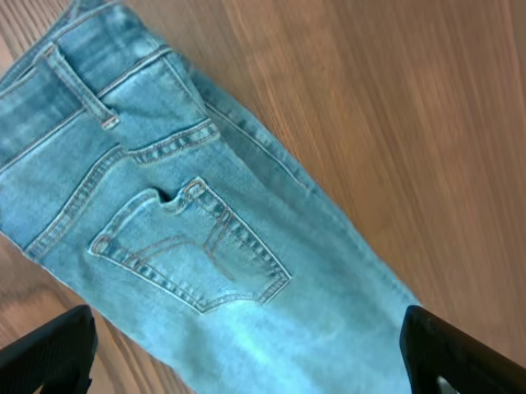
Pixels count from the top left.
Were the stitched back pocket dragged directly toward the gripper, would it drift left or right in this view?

right

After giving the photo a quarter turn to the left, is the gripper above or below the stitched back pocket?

above

